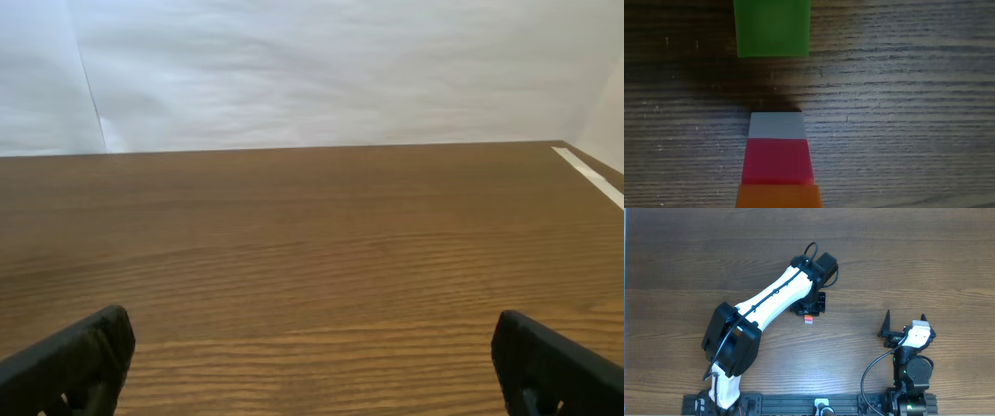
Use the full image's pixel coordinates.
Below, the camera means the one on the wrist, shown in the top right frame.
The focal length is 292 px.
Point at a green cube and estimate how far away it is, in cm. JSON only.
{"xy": [772, 17], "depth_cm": 9.8}
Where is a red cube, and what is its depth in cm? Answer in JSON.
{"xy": [777, 161], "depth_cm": 10.8}
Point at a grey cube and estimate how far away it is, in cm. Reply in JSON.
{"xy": [775, 124], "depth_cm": 13.3}
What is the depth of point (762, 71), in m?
0.135
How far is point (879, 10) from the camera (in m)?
0.122
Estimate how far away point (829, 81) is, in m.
0.138
